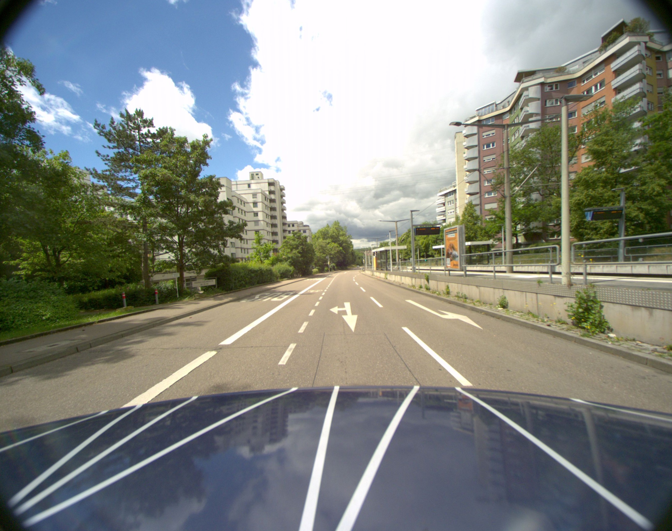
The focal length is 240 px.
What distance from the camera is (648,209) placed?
1913cm

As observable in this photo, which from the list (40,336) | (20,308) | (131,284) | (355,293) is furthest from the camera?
(131,284)

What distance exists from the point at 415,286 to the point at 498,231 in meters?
36.3

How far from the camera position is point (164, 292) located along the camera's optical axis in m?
13.4

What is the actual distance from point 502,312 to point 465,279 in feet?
8.15

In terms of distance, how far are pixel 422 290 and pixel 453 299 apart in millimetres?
3825

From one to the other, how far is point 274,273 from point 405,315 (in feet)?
69.3

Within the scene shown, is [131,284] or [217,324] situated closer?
[217,324]

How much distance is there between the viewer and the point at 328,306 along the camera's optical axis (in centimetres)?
1005

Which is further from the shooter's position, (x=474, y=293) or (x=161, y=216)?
(x=161, y=216)

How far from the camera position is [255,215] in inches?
2807

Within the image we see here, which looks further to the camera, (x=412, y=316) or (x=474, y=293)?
(x=474, y=293)

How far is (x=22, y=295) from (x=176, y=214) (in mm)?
6553

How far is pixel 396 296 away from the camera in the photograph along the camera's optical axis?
12514 mm

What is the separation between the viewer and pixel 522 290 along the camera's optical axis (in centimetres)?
629

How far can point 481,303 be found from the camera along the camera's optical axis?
8132 millimetres

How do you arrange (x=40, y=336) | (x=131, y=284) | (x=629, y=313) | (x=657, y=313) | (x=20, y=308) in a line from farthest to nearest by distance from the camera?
(x=131, y=284), (x=20, y=308), (x=40, y=336), (x=629, y=313), (x=657, y=313)

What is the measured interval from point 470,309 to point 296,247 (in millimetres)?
32939

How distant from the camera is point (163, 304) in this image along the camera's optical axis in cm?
1366

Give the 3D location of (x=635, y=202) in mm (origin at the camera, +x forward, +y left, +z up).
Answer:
(21356, -26994, 5890)

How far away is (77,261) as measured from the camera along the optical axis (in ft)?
59.9

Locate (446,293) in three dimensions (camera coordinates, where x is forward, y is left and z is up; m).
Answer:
(10.78, -4.96, -1.14)

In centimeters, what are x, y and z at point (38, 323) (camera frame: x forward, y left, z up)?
(731, 926, -172)
